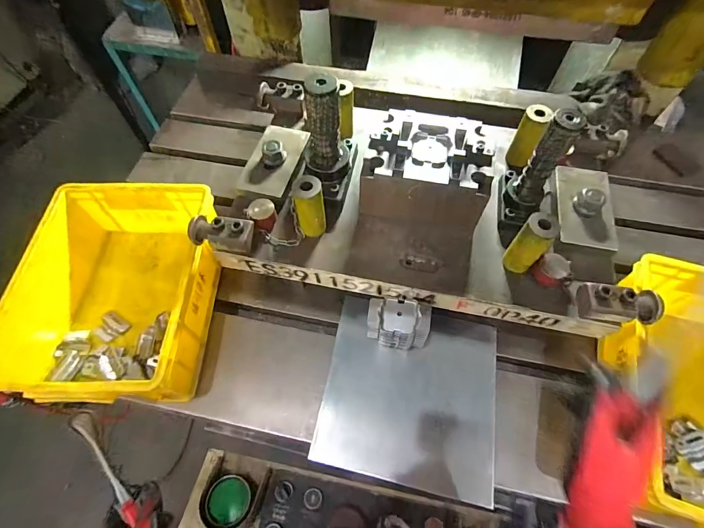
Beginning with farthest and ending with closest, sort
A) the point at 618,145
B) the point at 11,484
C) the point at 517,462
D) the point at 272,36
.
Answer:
the point at 11,484, the point at 618,145, the point at 517,462, the point at 272,36

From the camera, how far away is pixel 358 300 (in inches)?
25.68

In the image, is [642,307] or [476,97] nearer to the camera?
[642,307]

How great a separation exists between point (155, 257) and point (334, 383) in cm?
41.7

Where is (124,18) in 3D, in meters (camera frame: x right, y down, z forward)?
(-0.795, -0.857, 1.293)

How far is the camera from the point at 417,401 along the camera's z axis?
580 millimetres

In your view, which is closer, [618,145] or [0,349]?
[0,349]

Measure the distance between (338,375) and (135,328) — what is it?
0.363 m

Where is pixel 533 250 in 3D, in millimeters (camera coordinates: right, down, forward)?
(237, -18, 482)

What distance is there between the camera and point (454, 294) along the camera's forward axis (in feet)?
1.762

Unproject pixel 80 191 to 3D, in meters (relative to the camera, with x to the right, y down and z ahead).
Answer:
(-0.476, -0.126, 0.650)

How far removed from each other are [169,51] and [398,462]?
1463mm

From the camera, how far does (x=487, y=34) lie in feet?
3.876

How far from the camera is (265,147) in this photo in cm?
60.7

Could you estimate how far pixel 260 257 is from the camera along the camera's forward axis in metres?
0.568

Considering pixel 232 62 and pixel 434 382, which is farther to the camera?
pixel 232 62

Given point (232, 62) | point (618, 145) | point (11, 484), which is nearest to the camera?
point (618, 145)

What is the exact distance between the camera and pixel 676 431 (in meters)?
0.554

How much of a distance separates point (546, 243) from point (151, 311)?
0.650m

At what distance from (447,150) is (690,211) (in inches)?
23.83

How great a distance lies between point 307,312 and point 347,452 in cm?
23.9

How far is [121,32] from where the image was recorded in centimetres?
131.7

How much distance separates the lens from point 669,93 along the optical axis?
0.800 meters
